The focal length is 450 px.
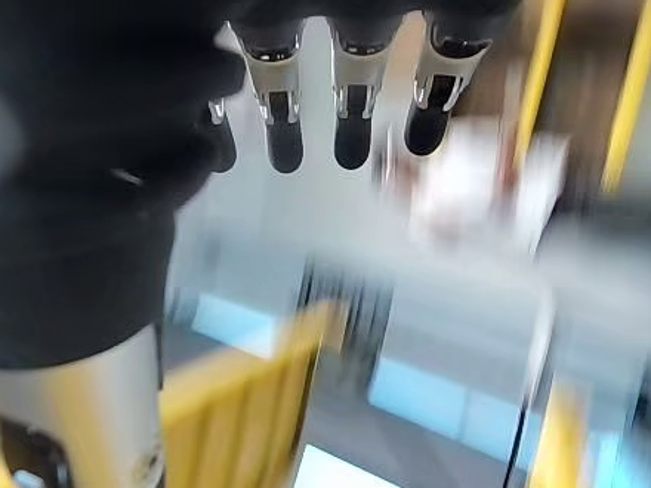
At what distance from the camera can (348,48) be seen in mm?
137

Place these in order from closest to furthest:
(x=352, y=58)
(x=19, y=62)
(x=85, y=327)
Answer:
(x=19, y=62), (x=85, y=327), (x=352, y=58)

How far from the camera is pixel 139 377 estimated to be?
8.7cm

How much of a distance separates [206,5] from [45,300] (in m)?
0.050

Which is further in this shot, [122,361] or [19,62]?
[122,361]

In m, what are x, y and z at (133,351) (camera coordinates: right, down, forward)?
(-0.036, 0.020, 0.084)

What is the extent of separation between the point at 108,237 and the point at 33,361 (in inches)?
1.11

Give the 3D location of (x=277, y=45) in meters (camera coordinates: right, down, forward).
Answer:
(-0.015, -0.060, 0.133)

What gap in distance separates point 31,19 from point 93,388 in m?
0.061

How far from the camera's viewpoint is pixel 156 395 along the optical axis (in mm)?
95

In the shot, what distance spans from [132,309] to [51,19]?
48mm

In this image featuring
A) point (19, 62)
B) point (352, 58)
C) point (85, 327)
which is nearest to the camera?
point (19, 62)

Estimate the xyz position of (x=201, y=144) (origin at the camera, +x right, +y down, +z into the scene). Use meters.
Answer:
(-0.020, -0.016, 0.071)

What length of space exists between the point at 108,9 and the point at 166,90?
11 mm

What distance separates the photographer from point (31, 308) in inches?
2.75

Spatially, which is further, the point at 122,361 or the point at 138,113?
the point at 122,361

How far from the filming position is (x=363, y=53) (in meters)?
0.139

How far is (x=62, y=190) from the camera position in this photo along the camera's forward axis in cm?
6.1

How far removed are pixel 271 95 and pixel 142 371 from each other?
112mm

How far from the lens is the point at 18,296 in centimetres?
6.8

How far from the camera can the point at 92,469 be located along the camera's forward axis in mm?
91

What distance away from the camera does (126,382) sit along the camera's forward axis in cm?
8.5
